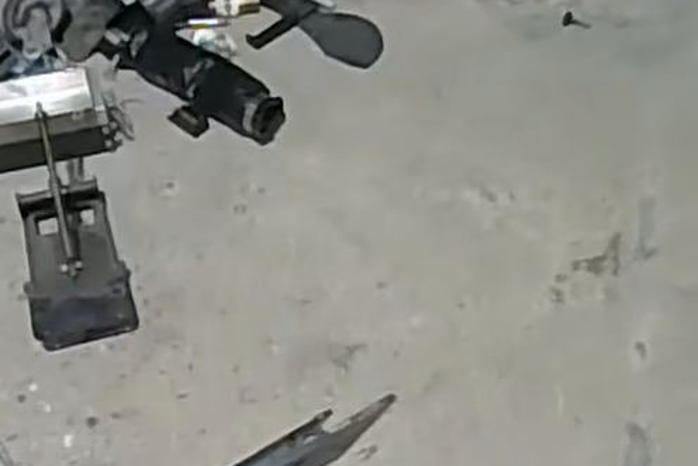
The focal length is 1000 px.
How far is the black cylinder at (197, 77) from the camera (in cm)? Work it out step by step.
Edge pixels: (130, 54), (275, 137)
Physical size: about 22.3 cm
Size in pixels = sqrt((275 - 130)^2 + (137 - 54)^2) = 167 px
Distance = focal length * physical size / size in pixels = 1000 * 22.3 / 167 = 133.5 cm
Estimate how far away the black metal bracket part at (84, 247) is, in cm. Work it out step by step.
Edge pixels: (40, 109), (87, 344)
Physical size: about 27.1 cm
Size in pixels = sqrt((87 - 40)^2 + (344 - 109)^2) = 240 px
Distance = focal length * physical size / size in pixels = 1000 * 27.1 / 240 = 112.9 cm
